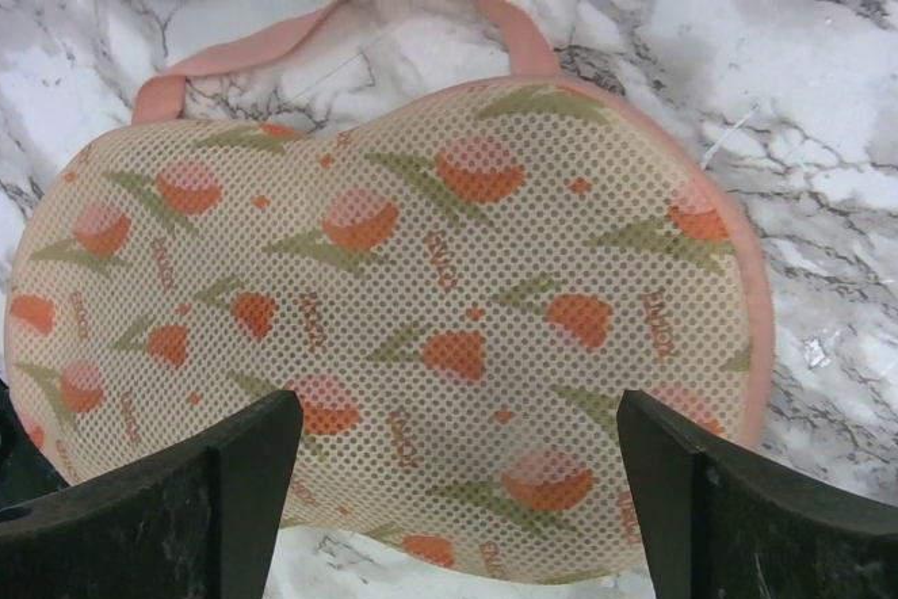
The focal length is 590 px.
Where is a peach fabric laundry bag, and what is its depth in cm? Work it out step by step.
Location: (459, 267)
Endpoints: (345, 529), (446, 89)
Size in pixels = sqrt((446 - 345)**2 + (529 - 89)**2) = 451 px
True size ~ 16.5 cm
Distance = focal length * true size / size in pixels = 590 * 16.5 / 451 = 21.6 cm
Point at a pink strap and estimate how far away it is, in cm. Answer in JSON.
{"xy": [256, 50], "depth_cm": 25.9}
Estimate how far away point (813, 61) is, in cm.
20.7
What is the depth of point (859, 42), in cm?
20.3
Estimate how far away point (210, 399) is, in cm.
22.4
